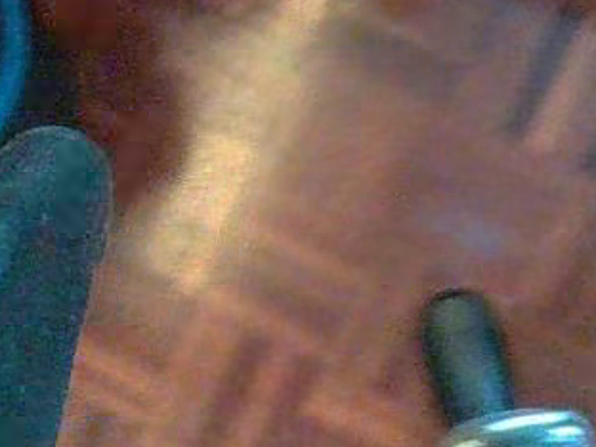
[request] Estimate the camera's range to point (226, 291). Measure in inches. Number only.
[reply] 28.1
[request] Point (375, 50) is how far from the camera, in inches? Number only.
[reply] 26.7
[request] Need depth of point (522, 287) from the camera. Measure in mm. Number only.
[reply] 675
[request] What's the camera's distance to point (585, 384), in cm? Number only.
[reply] 67.2
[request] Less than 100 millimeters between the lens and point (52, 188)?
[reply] yes
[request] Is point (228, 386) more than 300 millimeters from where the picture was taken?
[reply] yes
